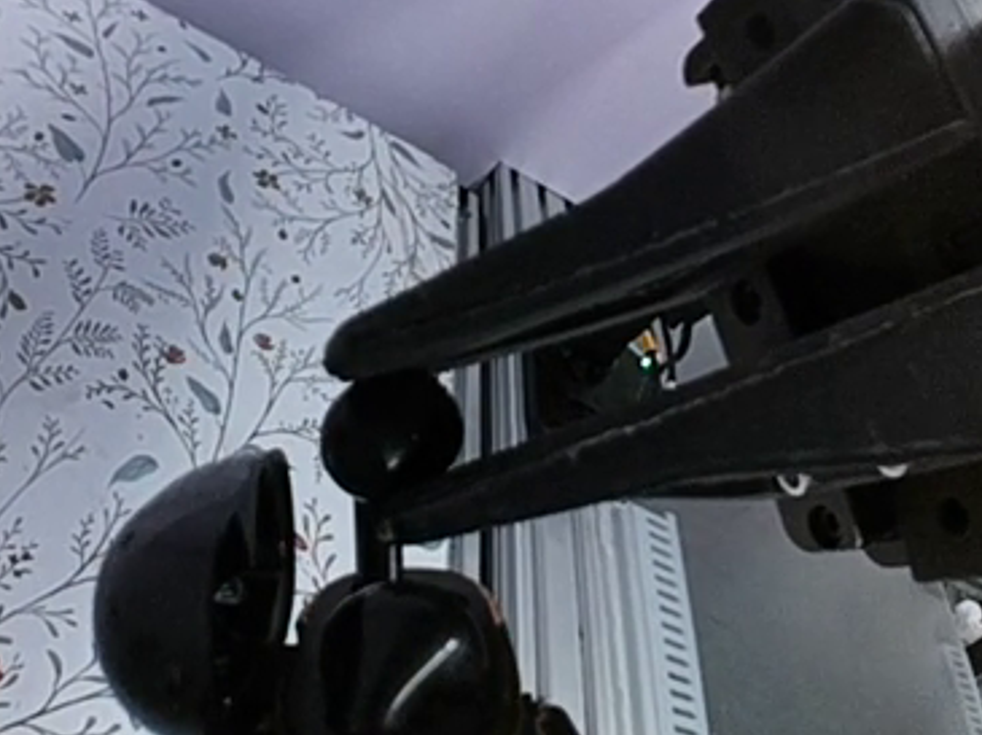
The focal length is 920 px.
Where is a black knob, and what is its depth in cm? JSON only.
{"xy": [391, 429], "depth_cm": 9.7}
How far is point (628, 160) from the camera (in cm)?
77.4
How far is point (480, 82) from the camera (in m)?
0.741
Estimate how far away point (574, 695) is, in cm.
41.0
